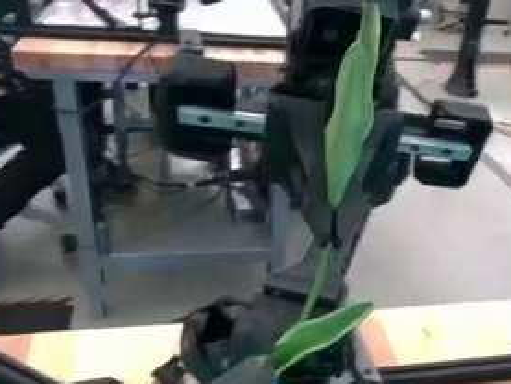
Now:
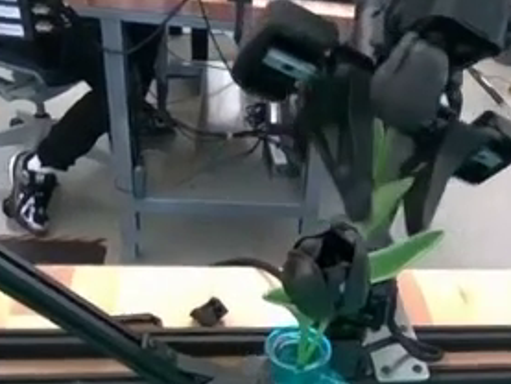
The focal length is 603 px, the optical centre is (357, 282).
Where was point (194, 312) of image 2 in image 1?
[156, 372]
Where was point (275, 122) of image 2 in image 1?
[237, 168]
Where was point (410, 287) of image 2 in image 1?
[373, 328]
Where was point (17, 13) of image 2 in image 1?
out of view
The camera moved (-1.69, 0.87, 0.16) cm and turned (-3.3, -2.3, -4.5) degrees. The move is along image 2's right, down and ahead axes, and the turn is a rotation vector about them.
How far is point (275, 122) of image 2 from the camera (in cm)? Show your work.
In image 1: (237, 168)
Lens distortion: small
Without the rotation = (237, 168) rotated by (3.3, 2.3, 4.5) degrees = (271, 124)
Shift in x = 271 − 275 = -4 px, too small to triangulate
Depth ≈ 225.2 cm
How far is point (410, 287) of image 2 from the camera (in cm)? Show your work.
In image 1: (373, 328)
Lens distortion: small
Without the rotation = (373, 328) rotated by (3.3, 2.3, 4.5) degrees = (395, 295)
Shift in x = 395 − 410 = -15 px
Pixels from centre = 395 − 357 = 38 px
Depth = (focal length × move right − pixels from centre × move ahead) ÷ shift = (603 × (-1.69) − 38 × 0.16) ÷ (-15) = (-1019.07 − 6.08) ÷ (-15) = -1025.15 ÷ (-15) = 68.3 cm
